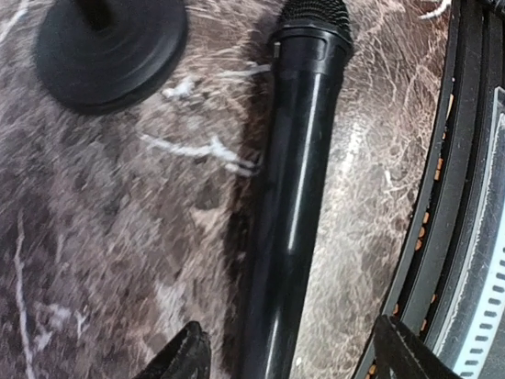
hand-frame displacement to the black microphone ... 1.1 centimeters to the right / 8.3 centimeters up / 10.4 centimeters forward
